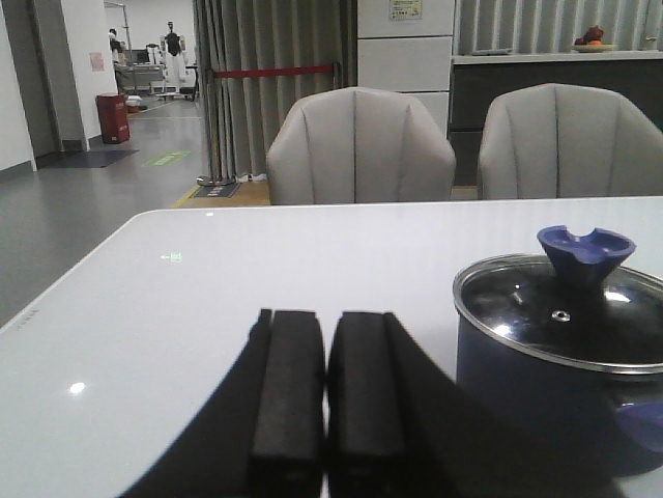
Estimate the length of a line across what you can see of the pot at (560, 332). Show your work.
Actual size ≈ 14.9 cm
Opposite edges: (558, 226), (558, 445)
Size in pixels = 445 - 226 = 219 px
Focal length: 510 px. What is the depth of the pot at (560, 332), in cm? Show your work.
Distance from the camera = focal length * actual size / size in pixels = 510 * 14.9 / 219 = 34.7 cm
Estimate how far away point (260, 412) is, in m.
0.08
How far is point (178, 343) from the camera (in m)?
0.49
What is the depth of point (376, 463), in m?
0.08
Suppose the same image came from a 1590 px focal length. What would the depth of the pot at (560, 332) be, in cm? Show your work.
Distance from the camera = focal length * actual size / size in pixels = 1590 * 14.9 / 219 = 108.2 cm
